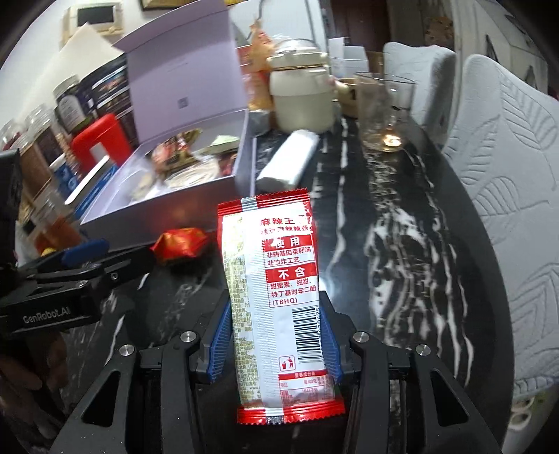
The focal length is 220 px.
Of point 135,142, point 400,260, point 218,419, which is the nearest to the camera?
point 218,419

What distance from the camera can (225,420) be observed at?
10.2cm

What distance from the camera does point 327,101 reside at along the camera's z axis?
27.0 centimetres

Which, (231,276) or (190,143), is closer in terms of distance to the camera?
(231,276)

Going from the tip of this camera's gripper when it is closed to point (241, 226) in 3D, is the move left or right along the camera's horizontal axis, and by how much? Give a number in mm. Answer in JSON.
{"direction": "left", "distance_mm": 20}

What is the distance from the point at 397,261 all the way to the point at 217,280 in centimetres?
15.2

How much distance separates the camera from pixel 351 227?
188 mm

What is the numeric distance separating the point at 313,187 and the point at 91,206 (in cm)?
30.3

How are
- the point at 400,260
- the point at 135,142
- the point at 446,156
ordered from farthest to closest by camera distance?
the point at 135,142 → the point at 446,156 → the point at 400,260

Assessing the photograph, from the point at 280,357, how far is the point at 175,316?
0.11 meters

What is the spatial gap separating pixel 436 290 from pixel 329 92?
0.29m

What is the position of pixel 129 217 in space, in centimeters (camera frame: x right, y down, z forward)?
(-15.5, -2.2, 19.0)

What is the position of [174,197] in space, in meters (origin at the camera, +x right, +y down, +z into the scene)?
(-0.092, -0.037, 0.178)

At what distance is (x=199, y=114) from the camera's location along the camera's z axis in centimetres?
31.2

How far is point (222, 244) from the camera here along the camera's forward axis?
120 millimetres

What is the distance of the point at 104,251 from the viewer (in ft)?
0.56

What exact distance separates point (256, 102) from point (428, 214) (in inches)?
12.30

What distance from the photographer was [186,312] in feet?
0.53

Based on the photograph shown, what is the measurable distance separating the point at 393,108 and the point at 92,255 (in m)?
0.38

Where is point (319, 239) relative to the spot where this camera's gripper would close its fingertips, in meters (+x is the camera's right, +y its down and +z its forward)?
(0.038, -0.035, 0.057)

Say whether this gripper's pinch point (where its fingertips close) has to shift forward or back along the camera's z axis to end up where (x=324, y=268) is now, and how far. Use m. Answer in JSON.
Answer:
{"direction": "forward", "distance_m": 0.038}

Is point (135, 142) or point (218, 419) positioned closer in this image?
point (218, 419)

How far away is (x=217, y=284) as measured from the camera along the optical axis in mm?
174

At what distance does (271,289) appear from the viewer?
0.11m

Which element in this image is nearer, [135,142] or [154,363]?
[154,363]

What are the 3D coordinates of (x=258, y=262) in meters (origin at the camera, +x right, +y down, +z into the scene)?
(-0.009, 0.013, 0.113)

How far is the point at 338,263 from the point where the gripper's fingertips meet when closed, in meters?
0.07
